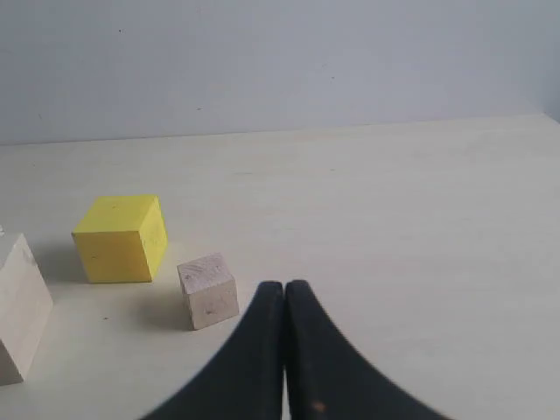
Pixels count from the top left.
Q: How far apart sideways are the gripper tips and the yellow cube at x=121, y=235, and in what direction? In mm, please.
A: 135 to the left
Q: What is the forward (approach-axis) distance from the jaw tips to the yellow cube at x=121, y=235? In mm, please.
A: 241
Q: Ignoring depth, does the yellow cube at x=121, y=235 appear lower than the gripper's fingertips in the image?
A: no
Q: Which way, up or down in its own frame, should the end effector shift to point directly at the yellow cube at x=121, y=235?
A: down
